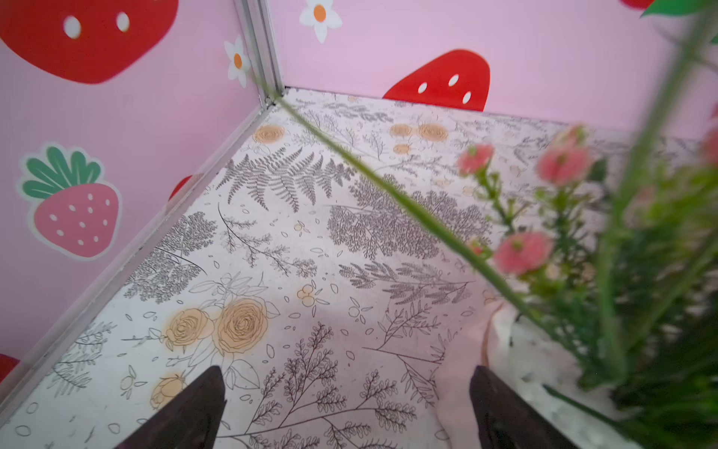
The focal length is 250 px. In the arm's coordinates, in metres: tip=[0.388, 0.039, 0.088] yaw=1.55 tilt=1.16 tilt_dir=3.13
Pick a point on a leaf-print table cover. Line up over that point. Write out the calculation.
Leaf-print table cover: at (294, 241)
Spot straight below the gripper: (355, 404)
Offset right in the image ≈ -0.052 m
Offset up in the image ≈ 0.117 m
Image right, in the arm's axes = (cos(yaw), sin(yaw)) = (cos(1.55), sin(1.55)) = (0.021, 1.000)
Image up, in the arm's axes = (-sin(yaw), cos(yaw)) = (-1.000, 0.021)
Move = offset right × image right + offset up × image up = -0.052 × (0.021, 1.000) + 0.117 × (-1.000, 0.021) = (-0.118, -0.050) m
Target = tip + move = (0.388, 0.039) + (-0.118, -0.050) = (0.270, -0.011) m
Length of the move = √((-0.118)² + (-0.050)²) = 0.128 m
Already lined up (within 0.02 m)? 0.128 ≥ 0.02, so no
